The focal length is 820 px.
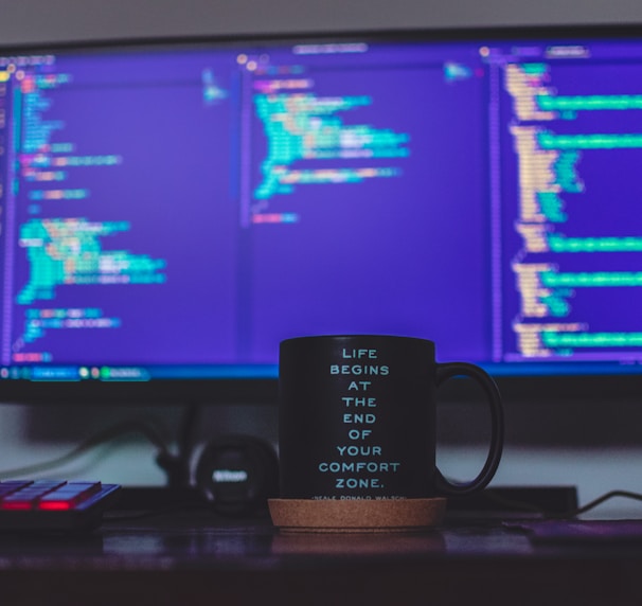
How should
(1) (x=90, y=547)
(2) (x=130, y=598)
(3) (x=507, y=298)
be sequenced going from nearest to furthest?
1. (2) (x=130, y=598)
2. (1) (x=90, y=547)
3. (3) (x=507, y=298)

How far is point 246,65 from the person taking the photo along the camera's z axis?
0.79 metres

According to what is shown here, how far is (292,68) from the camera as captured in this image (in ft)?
2.59

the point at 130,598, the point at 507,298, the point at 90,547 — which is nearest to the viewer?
the point at 130,598

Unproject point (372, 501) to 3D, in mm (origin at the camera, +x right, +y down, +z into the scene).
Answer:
(31, 118, 484)

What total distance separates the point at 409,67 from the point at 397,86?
2cm

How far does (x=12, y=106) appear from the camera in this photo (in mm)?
801

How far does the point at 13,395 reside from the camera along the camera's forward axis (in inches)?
30.0

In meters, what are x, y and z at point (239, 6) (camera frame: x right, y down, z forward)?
(-0.09, -0.34, 0.94)

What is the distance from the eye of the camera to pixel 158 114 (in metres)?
0.80

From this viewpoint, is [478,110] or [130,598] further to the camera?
[478,110]

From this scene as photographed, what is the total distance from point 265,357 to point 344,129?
0.23 meters

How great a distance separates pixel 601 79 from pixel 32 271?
1.87 feet

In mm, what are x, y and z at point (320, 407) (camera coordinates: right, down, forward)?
(0, 64, 497)

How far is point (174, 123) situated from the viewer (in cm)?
80

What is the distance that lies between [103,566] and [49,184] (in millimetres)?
530

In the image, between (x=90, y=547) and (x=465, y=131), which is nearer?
(x=90, y=547)

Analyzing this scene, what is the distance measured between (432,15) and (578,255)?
35cm

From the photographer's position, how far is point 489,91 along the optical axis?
0.77m

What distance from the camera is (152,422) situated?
87 cm

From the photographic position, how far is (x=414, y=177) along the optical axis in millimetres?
766

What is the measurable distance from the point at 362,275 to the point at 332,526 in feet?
1.03

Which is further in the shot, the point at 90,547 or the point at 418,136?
the point at 418,136
